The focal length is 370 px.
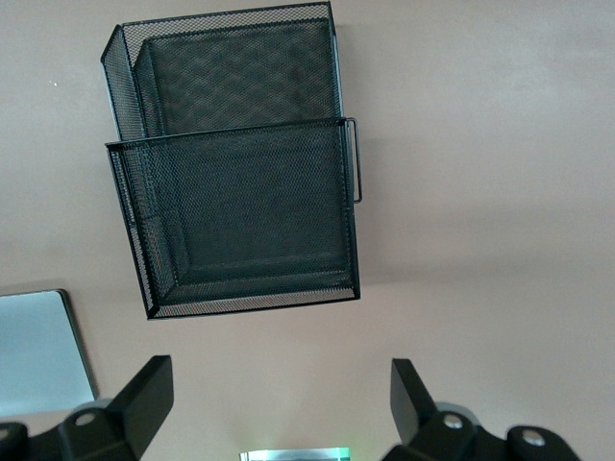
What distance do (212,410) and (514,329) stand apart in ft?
1.715

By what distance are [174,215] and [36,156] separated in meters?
0.218

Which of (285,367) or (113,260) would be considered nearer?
(113,260)

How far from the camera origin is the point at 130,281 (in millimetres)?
575

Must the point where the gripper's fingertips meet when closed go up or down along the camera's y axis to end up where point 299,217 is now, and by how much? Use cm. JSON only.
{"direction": "up", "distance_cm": 8.1}

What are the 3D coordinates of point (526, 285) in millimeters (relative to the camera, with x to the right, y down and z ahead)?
(339, 84, 579)

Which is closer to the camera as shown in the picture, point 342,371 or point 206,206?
point 206,206

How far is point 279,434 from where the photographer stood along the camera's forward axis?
65.1 centimetres

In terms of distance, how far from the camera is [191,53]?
490 mm

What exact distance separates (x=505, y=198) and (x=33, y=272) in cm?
72.6

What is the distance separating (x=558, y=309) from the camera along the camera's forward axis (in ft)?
1.934

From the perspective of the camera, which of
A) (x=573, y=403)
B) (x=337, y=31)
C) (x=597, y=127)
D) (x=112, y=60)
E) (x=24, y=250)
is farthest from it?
(x=573, y=403)

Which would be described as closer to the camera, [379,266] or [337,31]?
[337,31]

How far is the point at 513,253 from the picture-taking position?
56.5 cm

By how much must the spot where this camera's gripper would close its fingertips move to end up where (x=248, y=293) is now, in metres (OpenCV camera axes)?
(-0.063, 0.014, 0.281)

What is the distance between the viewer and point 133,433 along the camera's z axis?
0.114 m

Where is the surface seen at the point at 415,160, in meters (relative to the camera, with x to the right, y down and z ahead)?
(0.151, -0.101, 0.529)

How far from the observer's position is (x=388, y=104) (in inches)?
20.08

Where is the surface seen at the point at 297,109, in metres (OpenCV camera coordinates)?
(-0.017, -0.169, 0.511)

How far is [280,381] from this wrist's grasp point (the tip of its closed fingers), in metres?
0.499

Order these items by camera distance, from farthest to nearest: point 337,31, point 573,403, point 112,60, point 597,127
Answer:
point 573,403 > point 597,127 > point 337,31 > point 112,60

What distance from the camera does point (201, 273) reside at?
0.558 meters

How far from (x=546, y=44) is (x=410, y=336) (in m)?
0.460

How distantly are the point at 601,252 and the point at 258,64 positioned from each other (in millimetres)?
580

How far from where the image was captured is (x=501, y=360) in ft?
2.012

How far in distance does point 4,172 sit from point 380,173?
1.777 feet

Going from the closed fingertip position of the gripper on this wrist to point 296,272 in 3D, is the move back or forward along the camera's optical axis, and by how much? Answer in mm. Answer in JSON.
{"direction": "forward", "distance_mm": 364}
